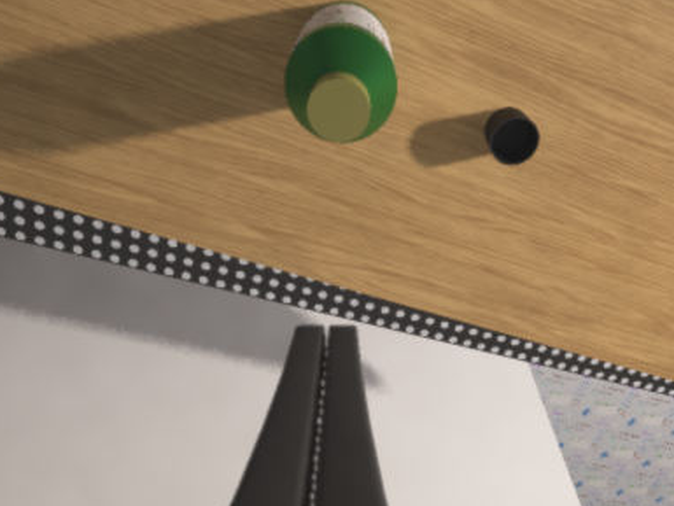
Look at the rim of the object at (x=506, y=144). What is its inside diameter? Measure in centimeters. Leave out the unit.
3
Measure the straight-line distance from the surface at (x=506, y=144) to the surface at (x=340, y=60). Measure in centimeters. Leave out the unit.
18
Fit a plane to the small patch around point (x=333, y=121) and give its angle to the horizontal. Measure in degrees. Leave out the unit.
0
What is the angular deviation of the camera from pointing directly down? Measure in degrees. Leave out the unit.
31
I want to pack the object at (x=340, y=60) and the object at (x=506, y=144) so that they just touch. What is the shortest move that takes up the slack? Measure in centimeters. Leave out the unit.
8
